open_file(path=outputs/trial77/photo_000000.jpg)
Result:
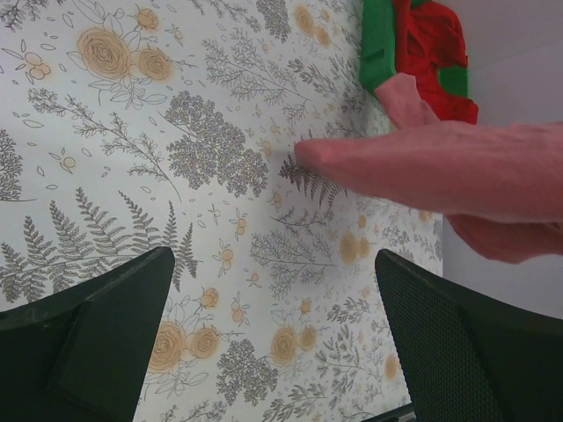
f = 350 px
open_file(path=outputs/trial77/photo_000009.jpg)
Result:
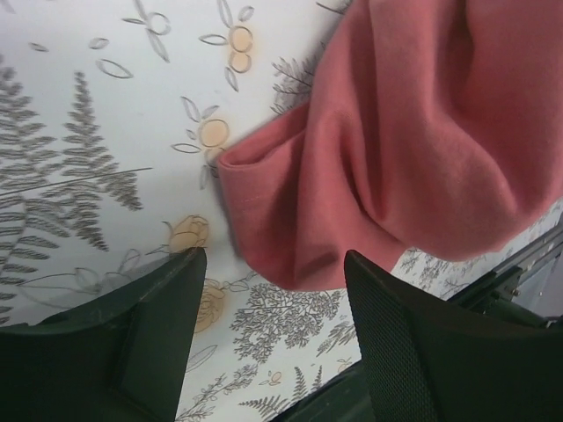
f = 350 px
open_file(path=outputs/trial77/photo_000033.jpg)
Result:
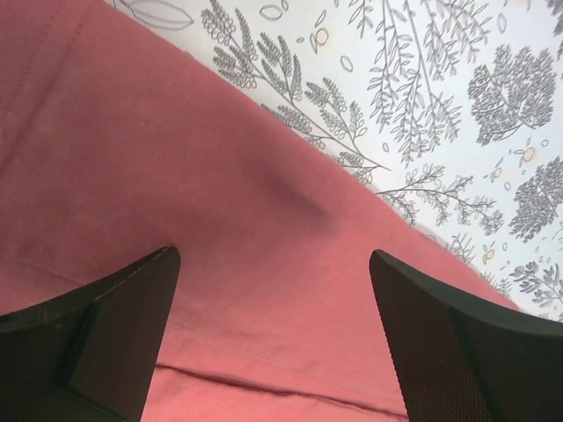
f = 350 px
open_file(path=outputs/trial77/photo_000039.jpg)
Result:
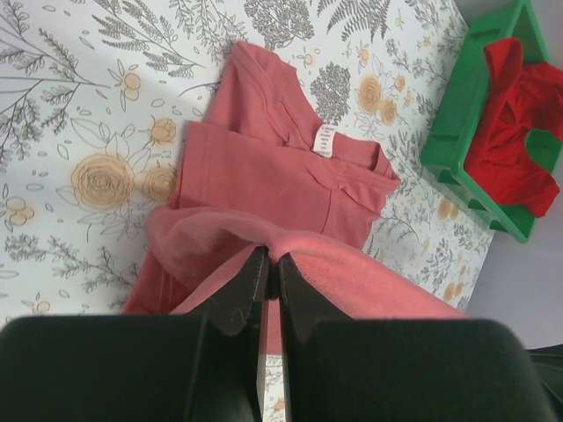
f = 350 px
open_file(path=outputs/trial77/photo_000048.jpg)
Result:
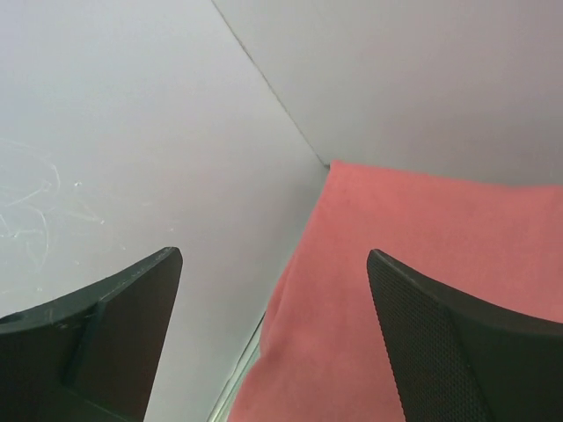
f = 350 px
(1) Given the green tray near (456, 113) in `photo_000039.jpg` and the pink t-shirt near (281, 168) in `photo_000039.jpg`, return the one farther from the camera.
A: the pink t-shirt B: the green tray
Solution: B
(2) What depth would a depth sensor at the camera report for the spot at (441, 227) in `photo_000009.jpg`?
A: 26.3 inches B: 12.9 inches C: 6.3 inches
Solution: C
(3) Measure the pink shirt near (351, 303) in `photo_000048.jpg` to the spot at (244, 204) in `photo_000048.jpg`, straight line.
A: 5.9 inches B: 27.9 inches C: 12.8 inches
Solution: A
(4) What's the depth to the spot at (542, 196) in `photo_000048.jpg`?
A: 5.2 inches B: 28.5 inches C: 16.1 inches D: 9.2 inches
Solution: D
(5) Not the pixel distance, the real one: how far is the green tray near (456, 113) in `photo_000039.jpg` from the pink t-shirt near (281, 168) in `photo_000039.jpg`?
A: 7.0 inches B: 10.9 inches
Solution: B
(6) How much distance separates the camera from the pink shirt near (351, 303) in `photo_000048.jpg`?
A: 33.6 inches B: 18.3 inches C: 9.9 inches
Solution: C
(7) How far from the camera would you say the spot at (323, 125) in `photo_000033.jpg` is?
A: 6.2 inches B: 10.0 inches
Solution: A
